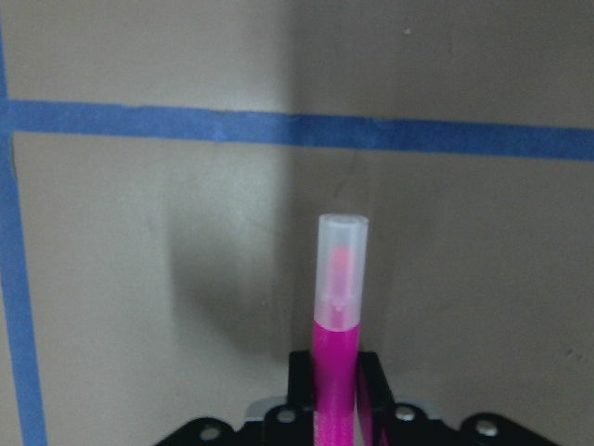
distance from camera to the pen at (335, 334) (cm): 14.5
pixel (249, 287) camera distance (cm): 15.2
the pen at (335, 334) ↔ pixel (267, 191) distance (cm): 5.3
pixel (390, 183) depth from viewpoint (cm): 14.2
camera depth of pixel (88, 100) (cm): 13.7
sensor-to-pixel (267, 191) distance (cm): 14.3
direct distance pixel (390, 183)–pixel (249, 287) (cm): 6.0
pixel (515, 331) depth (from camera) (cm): 15.4
